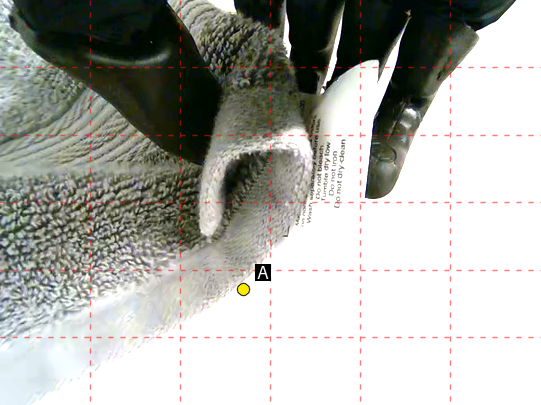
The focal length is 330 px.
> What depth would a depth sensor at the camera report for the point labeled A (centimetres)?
55.0
